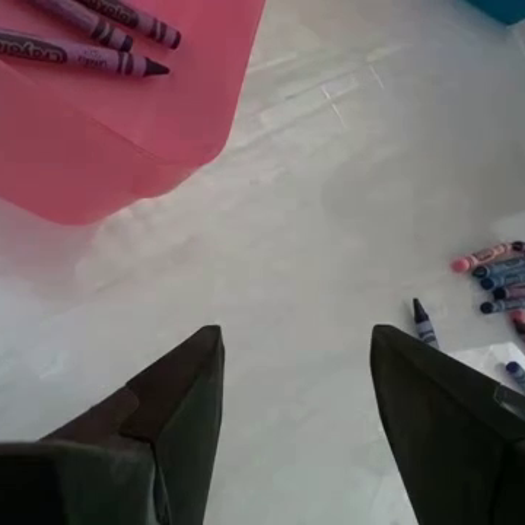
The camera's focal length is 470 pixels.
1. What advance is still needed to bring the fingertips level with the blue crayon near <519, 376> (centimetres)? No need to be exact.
Approx. 17 centimetres.
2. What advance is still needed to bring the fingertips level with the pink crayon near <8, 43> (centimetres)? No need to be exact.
Approx. 9 centimetres.
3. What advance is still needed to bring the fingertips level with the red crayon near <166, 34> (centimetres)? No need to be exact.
Approx. 14 centimetres.
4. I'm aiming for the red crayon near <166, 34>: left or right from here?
The answer is left.
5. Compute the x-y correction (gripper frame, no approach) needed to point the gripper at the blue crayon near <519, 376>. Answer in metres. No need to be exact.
To line the gripper up with the blue crayon near <519, 376> in its own frame, it should move 0.17 metres to the right and 0.12 metres down.
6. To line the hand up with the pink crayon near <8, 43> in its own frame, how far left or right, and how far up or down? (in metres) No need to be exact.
It's 0.10 metres to the left and 0.07 metres up.
